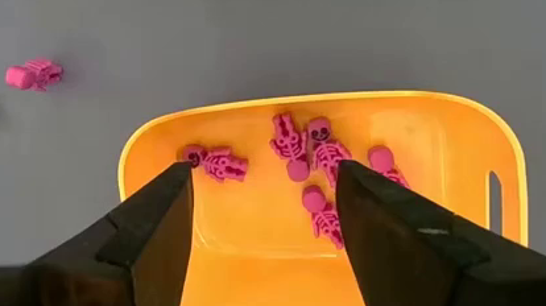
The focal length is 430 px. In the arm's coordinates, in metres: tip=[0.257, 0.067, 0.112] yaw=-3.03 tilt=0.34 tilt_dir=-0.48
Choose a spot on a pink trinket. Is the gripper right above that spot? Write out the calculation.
Pink trinket: pixel (223, 165)
Going straight down, the gripper lands at: (305, 117)
Gap right in the picture ≈ -0.040 m
Gap up in the picture ≈ -0.026 m
Picture right, in the arm's axes = (cos(yaw), sin(yaw)) = (cos(-3.03), sin(-3.03)) = (-0.994, -0.111)
Picture up, in the arm's axes = (-sin(yaw), cos(yaw)) = (0.111, -0.994)
Move = gap right * picture right + gap up * picture up = -0.040 * (-0.994, -0.111) + (-0.026) * (0.111, -0.994) = (0.037, 0.030) m
New position = tip + move = (0.257, 0.067) + (0.037, 0.030) = (0.294, 0.097) m
Distance to move = sqrt(0.037^2 + 0.030^2) = 0.048 m
Lined up (within 0.02 m)? 0.048 >= 0.02, so no
